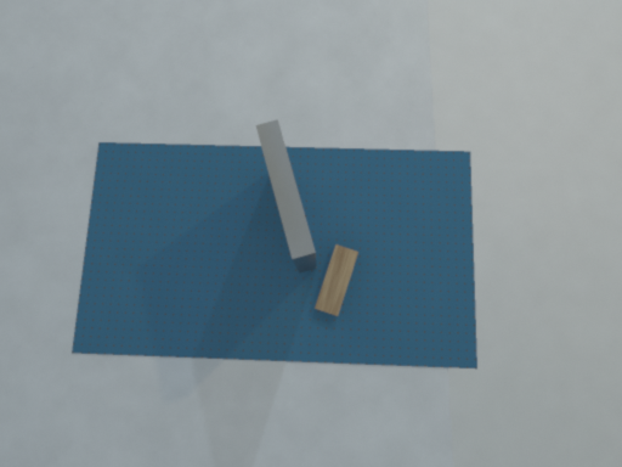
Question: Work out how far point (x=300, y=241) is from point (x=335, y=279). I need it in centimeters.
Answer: Around 13.8 cm

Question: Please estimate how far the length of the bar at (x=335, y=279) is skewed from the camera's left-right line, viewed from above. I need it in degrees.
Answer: Around 71°

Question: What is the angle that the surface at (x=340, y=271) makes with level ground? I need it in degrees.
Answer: Around 0°

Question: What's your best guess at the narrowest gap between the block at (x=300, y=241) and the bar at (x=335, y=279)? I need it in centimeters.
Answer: Around 1.4 cm

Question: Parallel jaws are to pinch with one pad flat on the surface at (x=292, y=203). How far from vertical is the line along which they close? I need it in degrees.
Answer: Around 0°

